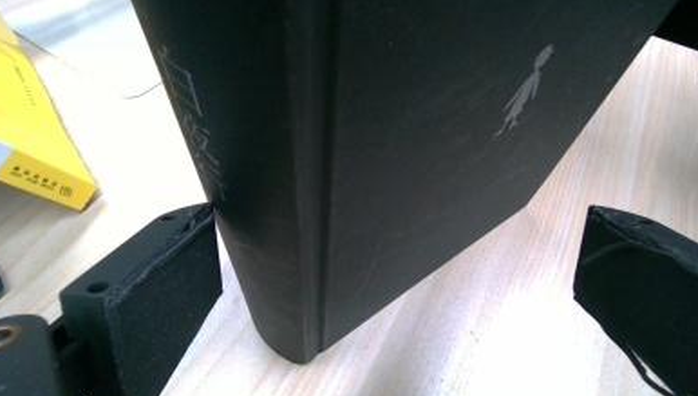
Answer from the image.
distance camera to the spot at 342,344 (cm): 17
the spot at 483,358 distance from lens (cm): 17
which nearer the spot at 252,42 or the spot at 465,167: spot at 252,42
depth reading for the spot at 501,2 (cm): 7
3D distance between the spot at 465,167 and the spot at 483,358 (cm): 10
the spot at 499,315 camera depth (cm): 18
distance from camera to the spot at 603,85 (cm): 15
